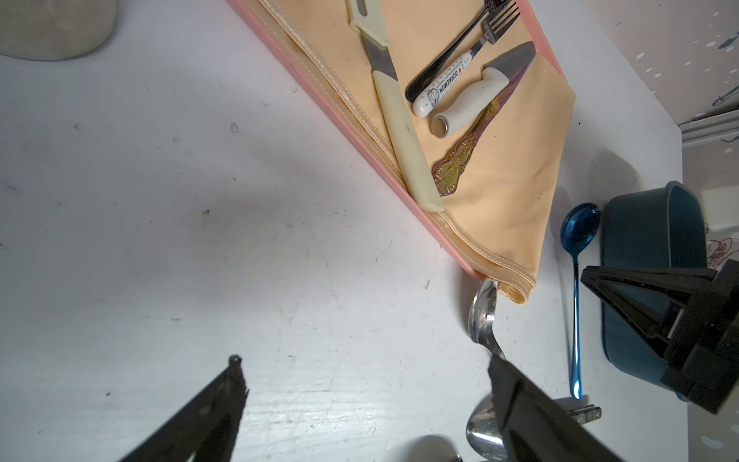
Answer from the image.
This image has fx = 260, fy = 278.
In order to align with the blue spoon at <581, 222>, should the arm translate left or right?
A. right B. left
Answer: A. right
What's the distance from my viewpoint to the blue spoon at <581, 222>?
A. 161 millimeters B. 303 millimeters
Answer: B. 303 millimeters
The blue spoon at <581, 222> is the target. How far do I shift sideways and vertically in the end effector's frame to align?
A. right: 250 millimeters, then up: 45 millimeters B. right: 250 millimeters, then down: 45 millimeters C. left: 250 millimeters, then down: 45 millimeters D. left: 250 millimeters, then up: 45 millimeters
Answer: B. right: 250 millimeters, then down: 45 millimeters
